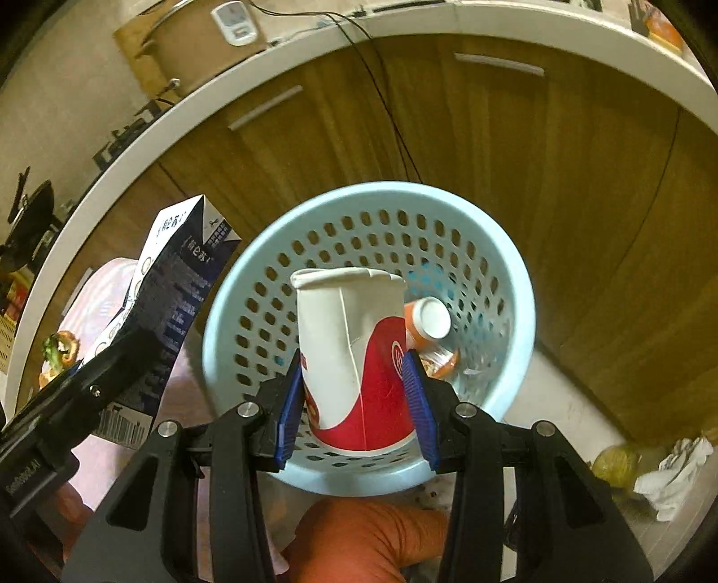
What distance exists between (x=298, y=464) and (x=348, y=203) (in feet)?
0.781

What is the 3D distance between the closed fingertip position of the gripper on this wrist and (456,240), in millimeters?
168

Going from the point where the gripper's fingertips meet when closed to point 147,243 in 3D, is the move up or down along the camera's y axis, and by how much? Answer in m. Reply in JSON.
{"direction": "up", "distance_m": 0.065}

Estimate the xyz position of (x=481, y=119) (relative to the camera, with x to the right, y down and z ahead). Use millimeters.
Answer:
(197, -276, 349)

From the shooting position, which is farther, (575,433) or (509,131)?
(575,433)

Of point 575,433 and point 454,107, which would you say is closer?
point 454,107

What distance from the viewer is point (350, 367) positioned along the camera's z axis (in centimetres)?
8.8

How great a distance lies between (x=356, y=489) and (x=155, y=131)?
0.490 metres

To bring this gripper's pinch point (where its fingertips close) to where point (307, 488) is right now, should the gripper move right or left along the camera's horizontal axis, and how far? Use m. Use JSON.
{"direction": "left", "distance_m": 0.032}

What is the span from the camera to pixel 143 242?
38.1 centimetres

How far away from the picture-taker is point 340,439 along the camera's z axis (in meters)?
0.091

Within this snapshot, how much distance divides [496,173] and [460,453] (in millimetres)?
480

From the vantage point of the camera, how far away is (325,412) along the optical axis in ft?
0.302

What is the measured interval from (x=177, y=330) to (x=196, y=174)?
391 millimetres

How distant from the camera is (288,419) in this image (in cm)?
7.6

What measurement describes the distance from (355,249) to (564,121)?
327 millimetres

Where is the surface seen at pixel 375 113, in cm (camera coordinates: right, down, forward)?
(3.5, -36.5, 48.1)

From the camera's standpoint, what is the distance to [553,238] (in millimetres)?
387

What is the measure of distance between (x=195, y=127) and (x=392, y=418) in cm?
46.6

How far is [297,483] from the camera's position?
0.136 meters

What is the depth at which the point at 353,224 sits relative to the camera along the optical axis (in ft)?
0.984

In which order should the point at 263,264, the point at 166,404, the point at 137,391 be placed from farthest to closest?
the point at 263,264, the point at 166,404, the point at 137,391

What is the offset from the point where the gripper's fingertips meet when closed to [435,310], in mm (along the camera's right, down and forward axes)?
(93, -14, 196)

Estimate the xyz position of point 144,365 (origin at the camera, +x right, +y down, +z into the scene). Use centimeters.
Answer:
(-9.2, 3.2, 9.0)

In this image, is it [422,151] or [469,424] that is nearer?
[469,424]

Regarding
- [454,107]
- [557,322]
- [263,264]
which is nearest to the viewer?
[263,264]

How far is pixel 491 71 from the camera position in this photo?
25.8 cm
